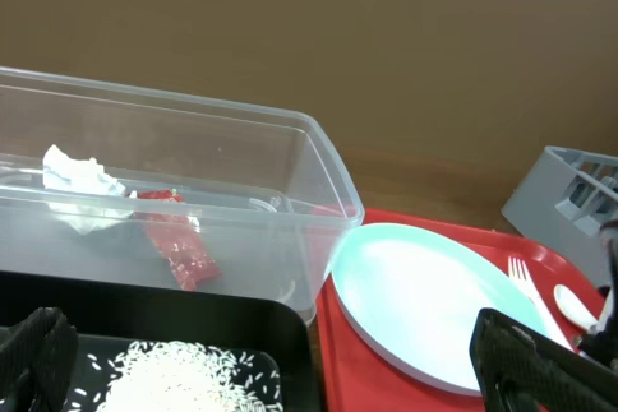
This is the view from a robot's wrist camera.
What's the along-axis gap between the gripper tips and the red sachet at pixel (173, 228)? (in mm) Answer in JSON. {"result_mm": 140}
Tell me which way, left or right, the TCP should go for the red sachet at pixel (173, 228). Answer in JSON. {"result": "left"}
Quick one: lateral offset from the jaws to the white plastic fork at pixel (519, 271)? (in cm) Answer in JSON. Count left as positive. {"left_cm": -25.7}
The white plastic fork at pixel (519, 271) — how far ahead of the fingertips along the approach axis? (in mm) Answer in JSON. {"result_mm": 278}
